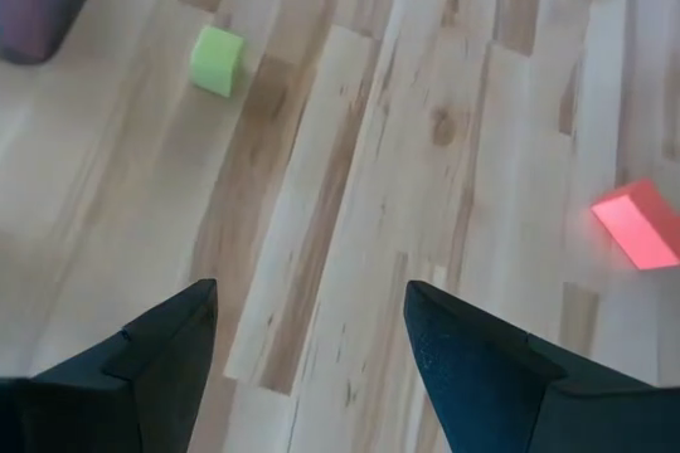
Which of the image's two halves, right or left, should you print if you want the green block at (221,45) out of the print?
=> Right.
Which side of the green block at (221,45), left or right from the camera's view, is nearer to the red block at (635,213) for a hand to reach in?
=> Right.
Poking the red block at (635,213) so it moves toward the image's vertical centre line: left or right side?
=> Right.
